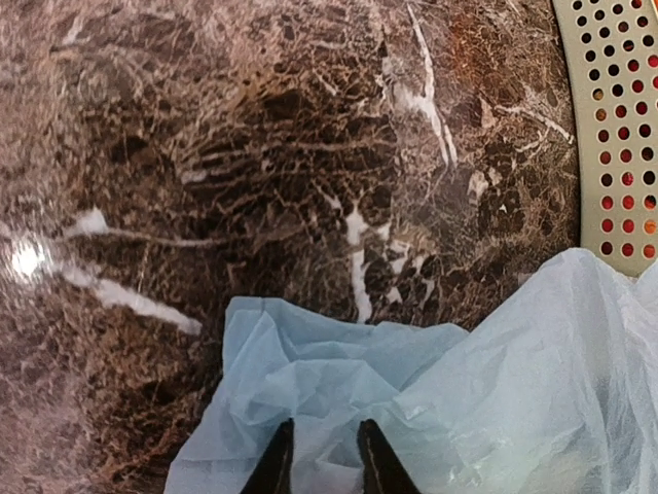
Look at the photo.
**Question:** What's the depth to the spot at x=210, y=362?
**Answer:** The depth is 9.4 centimeters.

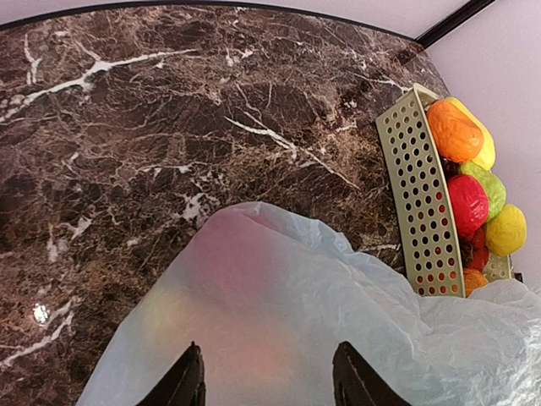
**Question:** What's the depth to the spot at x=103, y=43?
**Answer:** The depth is 22.4 centimeters.

